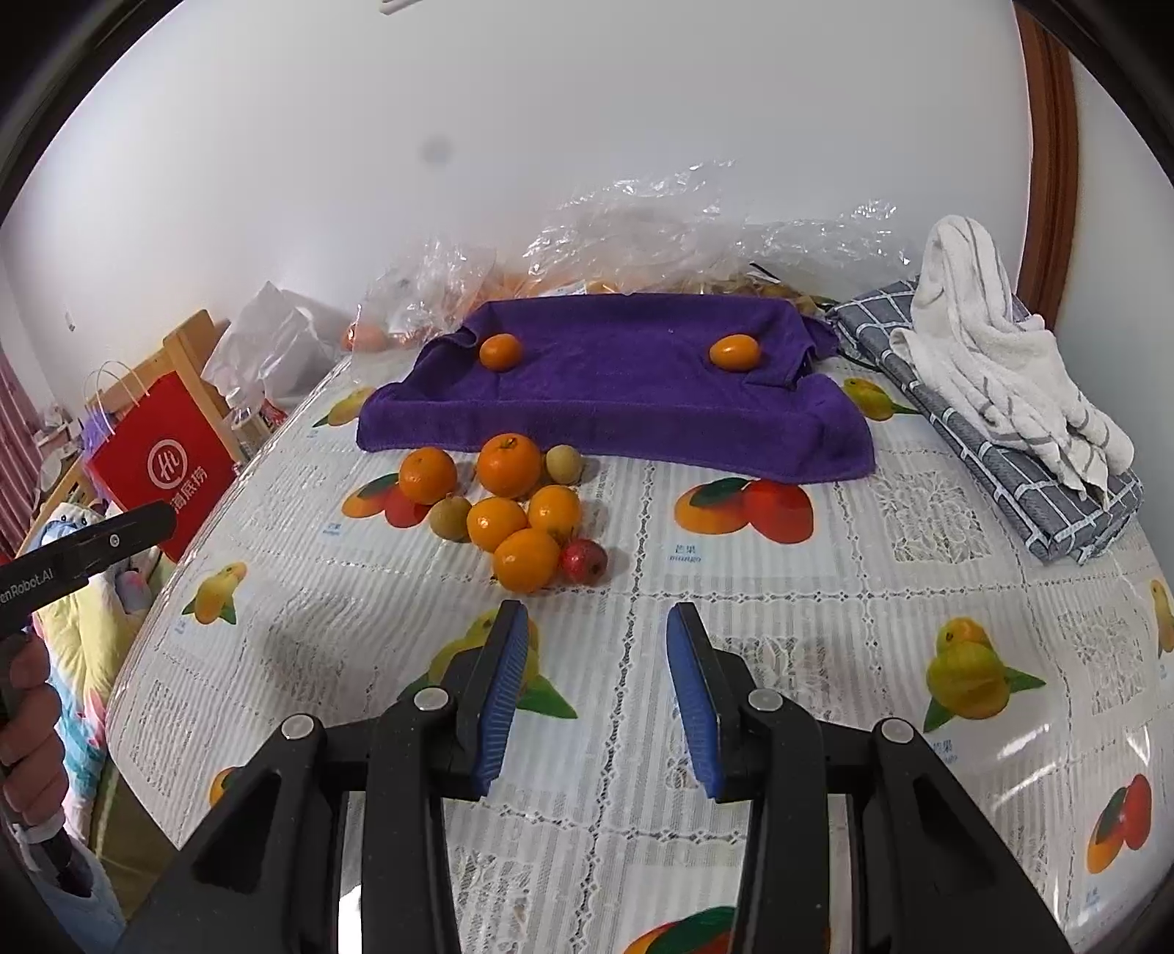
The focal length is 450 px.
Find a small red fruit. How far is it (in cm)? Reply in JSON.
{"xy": [585, 561], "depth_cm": 22.8}
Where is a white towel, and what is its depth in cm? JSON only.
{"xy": [968, 365], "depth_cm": 24.9}
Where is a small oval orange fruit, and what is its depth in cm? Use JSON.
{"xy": [430, 472], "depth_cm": 28.4}
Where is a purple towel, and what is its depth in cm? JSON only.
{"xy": [617, 376], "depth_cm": 37.4}
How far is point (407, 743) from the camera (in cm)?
6.3
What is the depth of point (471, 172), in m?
0.45
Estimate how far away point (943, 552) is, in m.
0.21
